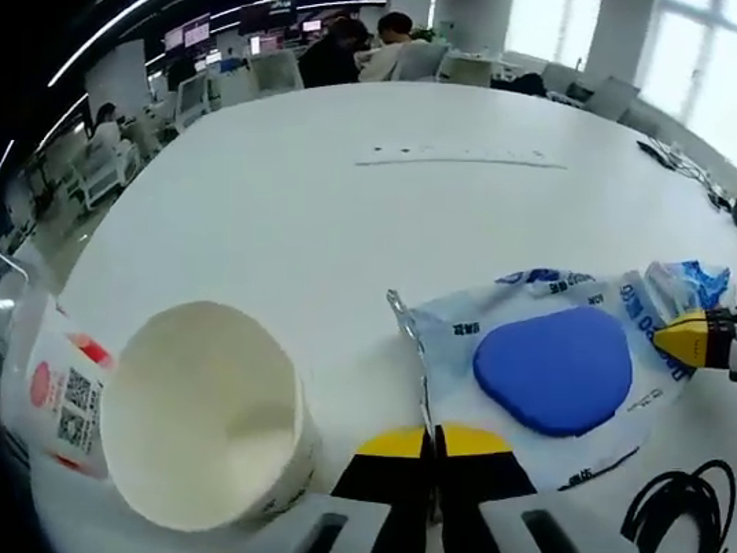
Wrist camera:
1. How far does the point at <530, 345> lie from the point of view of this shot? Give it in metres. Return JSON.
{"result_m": 0.137}
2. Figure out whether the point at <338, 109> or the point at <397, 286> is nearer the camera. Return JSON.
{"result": "point at <397, 286>"}
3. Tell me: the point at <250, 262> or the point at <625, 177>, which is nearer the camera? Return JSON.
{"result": "point at <250, 262>"}
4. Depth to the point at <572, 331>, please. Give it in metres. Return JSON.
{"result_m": 0.139}
